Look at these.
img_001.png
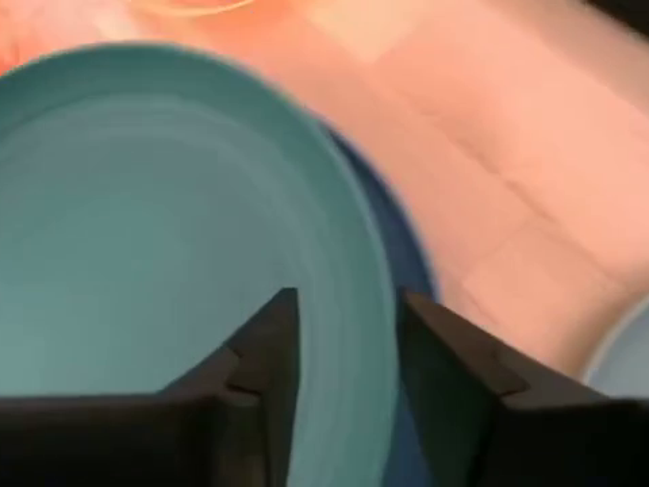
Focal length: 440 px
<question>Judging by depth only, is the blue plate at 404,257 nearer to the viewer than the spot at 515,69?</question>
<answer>Yes</answer>
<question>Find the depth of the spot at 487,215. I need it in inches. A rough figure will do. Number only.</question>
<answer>8</answer>
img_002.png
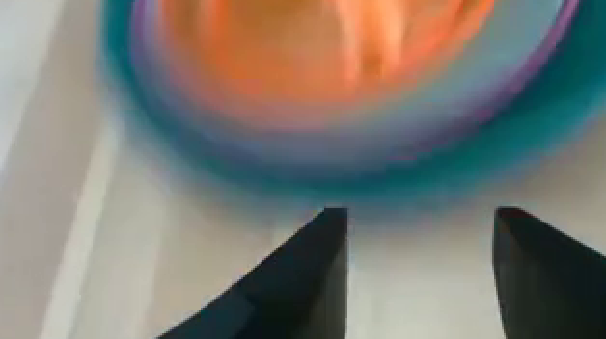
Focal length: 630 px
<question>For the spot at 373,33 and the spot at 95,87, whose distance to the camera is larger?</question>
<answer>spot at 95,87</answer>
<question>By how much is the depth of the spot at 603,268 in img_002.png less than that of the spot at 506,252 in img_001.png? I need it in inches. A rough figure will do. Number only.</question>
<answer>4</answer>
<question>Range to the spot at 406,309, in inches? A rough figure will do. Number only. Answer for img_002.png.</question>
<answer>9</answer>
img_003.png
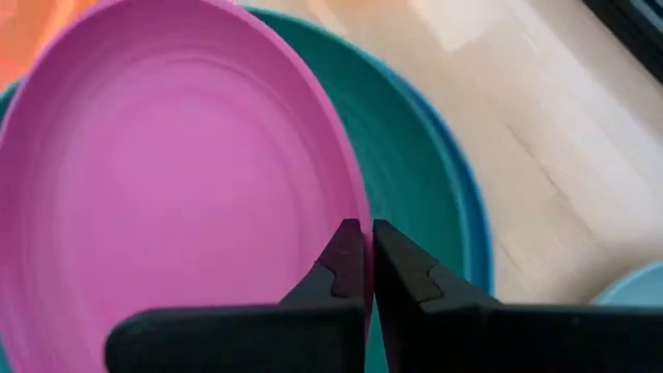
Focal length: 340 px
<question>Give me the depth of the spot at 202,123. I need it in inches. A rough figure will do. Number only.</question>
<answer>6</answer>
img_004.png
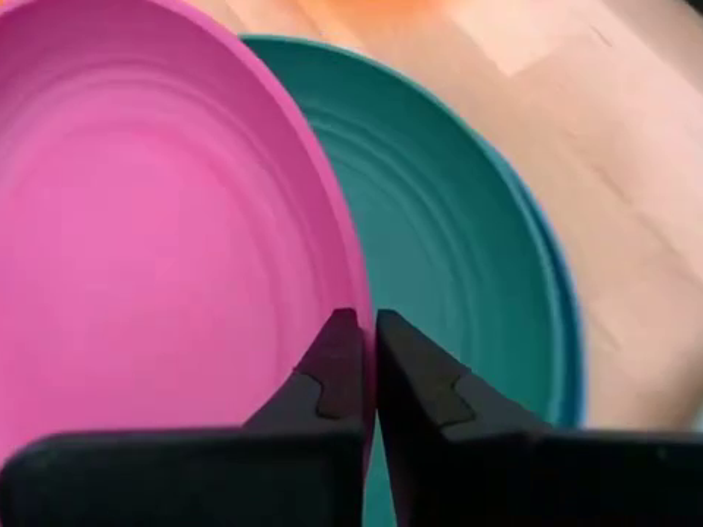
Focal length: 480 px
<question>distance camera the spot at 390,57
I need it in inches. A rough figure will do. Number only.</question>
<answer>10</answer>
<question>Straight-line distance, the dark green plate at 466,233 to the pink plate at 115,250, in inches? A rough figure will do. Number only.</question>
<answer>5</answer>
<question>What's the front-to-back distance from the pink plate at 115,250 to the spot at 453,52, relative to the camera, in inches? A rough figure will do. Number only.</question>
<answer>4</answer>
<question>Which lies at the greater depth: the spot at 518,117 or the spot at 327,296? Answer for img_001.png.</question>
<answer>spot at 518,117</answer>
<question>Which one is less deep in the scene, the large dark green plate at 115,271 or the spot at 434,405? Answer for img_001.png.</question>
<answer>spot at 434,405</answer>
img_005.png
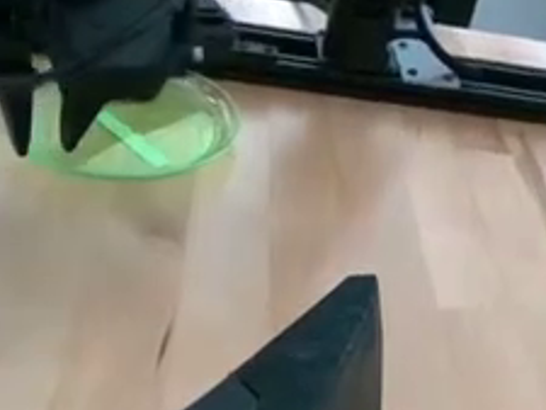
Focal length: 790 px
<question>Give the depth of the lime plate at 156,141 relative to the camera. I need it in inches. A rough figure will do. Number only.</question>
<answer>21</answer>
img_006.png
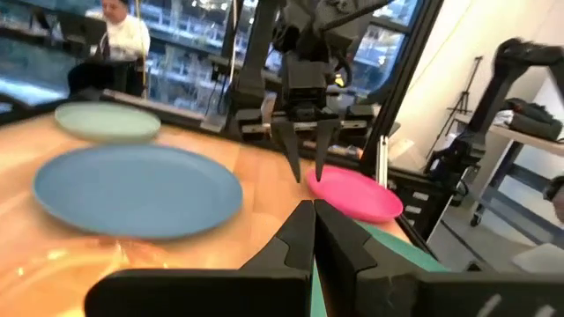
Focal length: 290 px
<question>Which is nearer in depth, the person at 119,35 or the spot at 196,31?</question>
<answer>person at 119,35</answer>
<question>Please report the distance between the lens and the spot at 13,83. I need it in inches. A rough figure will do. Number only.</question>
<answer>108</answer>
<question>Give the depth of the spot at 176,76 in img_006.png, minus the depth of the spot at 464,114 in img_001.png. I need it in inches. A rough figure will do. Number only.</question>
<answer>106</answer>
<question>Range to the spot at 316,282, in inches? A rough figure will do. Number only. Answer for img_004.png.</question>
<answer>5</answer>
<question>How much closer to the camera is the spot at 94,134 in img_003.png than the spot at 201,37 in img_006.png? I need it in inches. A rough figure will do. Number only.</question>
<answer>108</answer>
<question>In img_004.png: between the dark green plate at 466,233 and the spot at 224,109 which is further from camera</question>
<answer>dark green plate at 466,233</answer>
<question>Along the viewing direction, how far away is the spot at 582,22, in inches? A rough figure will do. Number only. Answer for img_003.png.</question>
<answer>9</answer>
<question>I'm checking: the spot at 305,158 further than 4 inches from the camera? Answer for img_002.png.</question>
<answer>Yes</answer>
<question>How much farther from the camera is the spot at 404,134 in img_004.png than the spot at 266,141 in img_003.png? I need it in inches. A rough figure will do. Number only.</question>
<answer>3</answer>
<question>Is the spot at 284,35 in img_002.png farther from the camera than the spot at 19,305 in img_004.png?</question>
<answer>Yes</answer>
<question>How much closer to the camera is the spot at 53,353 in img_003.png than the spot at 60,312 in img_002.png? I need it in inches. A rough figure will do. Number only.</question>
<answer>4</answer>
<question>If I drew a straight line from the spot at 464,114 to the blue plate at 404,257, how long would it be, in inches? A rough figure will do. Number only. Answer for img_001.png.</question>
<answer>3</answer>
